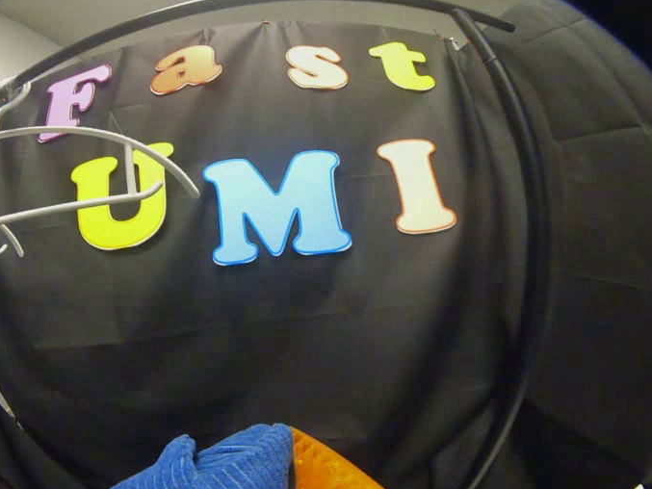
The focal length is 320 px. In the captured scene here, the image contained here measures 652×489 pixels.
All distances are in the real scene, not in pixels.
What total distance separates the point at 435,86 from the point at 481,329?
0.849 meters

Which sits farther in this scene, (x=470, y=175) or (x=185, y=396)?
(x=470, y=175)

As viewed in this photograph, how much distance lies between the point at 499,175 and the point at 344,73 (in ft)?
1.823

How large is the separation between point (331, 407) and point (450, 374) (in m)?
0.346

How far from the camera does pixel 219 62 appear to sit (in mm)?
761

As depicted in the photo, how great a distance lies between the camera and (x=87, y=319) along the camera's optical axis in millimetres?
616

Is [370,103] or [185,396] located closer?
[185,396]

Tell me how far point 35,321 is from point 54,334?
0.279ft

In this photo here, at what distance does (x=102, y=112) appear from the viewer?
69.9 cm

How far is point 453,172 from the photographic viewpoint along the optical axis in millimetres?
799

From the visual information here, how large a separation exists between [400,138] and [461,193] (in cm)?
23.9

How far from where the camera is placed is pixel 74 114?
68.0 cm

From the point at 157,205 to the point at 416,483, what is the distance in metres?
1.303

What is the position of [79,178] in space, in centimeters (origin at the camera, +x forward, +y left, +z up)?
(68.2, 70.8, 26.3)

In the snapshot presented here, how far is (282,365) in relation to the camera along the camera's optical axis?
69.8 cm

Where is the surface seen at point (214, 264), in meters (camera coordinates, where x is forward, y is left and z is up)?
(0.704, 0.267, -0.050)

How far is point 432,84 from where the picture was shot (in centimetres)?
83.7

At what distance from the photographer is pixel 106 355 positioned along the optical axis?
2.023ft

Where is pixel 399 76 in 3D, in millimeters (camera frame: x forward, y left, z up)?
(833, -256, 618)

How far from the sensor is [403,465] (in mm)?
715
